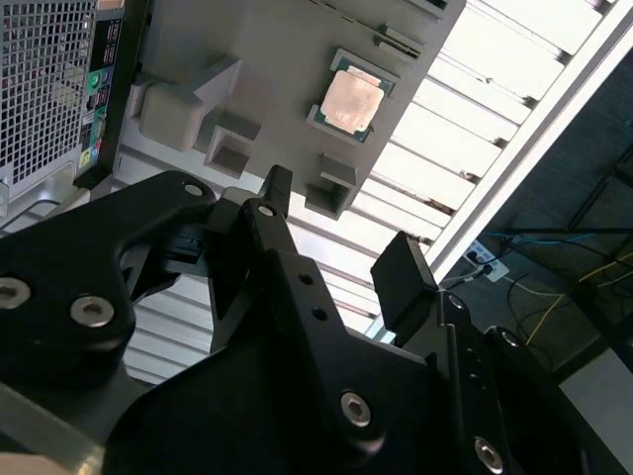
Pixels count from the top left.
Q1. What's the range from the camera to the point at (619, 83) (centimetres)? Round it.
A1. 107

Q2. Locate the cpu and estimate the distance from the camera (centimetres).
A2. (353, 102), 32 cm

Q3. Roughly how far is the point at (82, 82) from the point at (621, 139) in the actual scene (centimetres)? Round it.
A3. 139

